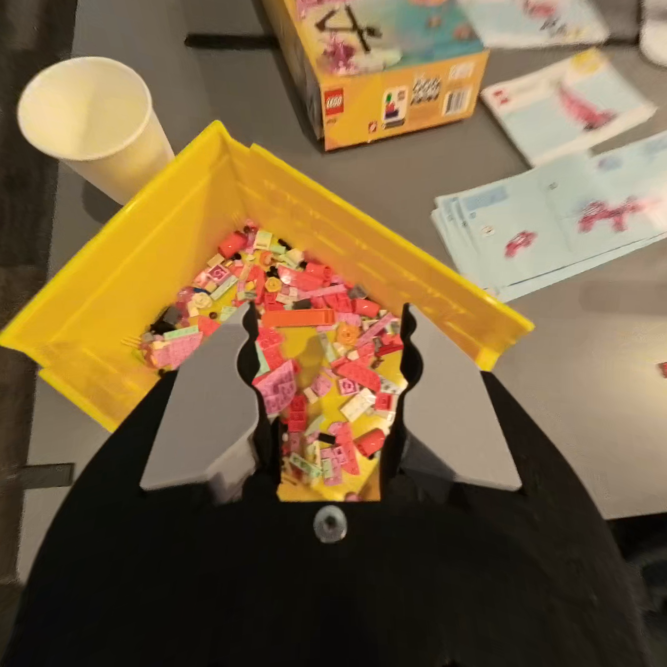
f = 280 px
Prompt: Tell me the distance from the viewpoint to the lego box located at (393, 72). (Unit: cm)
Response: 28.3

Prompt: Tell me the distance from the viewpoint to the paper cup located at (90, 122). (Unit: cm)
Response: 23.8

Prompt: Tell me the distance from the viewpoint to the orange brick separator located at (297, 317). (Unit: cm)
Response: 27.3

Prompt: Tell me the distance from the viewpoint to the yellow bin located at (118, 274). (Unit: cm)
Response: 21.4

Prompt: Tell me the distance from the viewpoint to pixel (454, 76). (Unit: cm)
Response: 30.4

Prompt: Tell me the distance from the viewpoint to pixel (439, 338). (Unit: cm)
Response: 10.7

Prompt: What is the distance between the camera and pixel (24, 162)? (Unit: cm)
Response: 107.6

Prompt: Relative to the camera, is pixel (170, 427) nearer than pixel (279, 298)?
Response: yes

